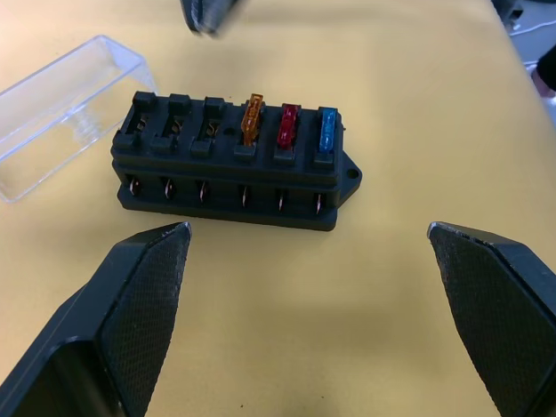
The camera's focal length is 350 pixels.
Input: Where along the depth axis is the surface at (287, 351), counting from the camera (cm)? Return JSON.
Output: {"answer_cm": 11.7}
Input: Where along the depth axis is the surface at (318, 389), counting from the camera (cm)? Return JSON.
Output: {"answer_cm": 11.1}
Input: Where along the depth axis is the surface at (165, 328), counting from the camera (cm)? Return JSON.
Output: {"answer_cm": 8.0}
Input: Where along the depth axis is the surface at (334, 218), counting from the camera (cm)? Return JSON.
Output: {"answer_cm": 14.0}
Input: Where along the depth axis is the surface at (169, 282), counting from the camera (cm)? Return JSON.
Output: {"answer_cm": 8.3}
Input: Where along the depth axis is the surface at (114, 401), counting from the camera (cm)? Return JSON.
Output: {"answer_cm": 6.0}
